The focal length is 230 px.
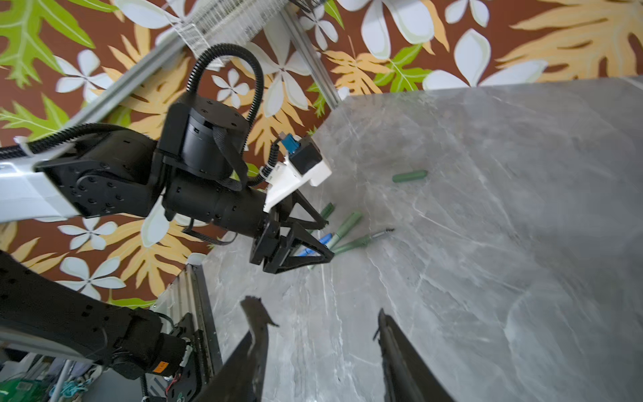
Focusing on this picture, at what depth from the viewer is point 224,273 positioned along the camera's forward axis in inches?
22.85

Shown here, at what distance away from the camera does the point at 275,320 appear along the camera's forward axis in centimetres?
40.4

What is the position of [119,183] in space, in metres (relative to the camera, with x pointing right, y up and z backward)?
(-0.189, 0.015, -0.211)

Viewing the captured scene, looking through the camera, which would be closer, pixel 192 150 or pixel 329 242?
pixel 192 150

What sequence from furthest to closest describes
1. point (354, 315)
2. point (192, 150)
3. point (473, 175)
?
point (473, 175), point (354, 315), point (192, 150)

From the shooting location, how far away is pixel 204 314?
0.529 m

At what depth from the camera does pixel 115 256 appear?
61.1 centimetres

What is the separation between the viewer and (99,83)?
0.512 meters

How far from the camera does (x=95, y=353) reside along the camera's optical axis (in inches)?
13.79

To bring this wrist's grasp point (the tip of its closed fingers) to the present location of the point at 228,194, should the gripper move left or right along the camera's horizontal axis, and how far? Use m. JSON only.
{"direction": "left", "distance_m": 0.106}

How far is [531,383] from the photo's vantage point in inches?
7.99

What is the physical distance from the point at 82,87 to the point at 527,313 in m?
0.854

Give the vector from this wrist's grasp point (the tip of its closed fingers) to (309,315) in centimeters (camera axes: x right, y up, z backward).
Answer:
(-1.8, -12.7, -27.7)

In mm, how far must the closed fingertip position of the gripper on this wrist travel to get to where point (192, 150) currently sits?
199

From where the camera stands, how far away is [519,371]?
0.211m

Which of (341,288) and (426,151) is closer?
(341,288)

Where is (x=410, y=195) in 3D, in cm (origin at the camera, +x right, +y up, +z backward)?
(15.7, 0.7, -39.8)

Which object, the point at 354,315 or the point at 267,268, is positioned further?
the point at 354,315

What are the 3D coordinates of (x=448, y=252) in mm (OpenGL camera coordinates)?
(173, -67, -307)

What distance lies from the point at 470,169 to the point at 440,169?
0.045 metres

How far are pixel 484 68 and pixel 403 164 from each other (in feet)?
0.750

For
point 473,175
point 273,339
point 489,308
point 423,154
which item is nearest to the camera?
point 489,308

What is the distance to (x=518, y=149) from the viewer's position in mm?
335

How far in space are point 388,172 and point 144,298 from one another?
777 mm

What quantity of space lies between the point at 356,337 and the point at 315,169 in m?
0.223

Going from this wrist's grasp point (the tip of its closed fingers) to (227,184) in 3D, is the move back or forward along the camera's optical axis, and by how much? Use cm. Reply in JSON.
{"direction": "forward", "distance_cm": 15.7}

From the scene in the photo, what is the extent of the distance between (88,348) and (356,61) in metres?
0.802
